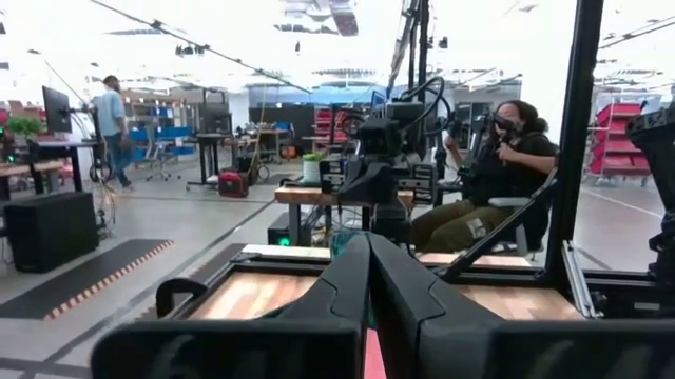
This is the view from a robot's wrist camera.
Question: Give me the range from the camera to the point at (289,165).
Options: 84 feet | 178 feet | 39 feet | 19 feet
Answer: 19 feet

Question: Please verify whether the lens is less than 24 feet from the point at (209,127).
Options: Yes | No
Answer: Yes

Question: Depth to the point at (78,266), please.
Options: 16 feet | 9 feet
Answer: 9 feet

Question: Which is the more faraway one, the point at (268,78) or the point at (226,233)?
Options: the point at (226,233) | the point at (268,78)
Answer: the point at (268,78)

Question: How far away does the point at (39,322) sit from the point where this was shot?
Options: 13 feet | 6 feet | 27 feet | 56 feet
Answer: 6 feet

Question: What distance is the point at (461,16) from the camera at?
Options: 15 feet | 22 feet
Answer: 15 feet

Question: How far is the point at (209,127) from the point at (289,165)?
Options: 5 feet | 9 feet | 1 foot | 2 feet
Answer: 5 feet

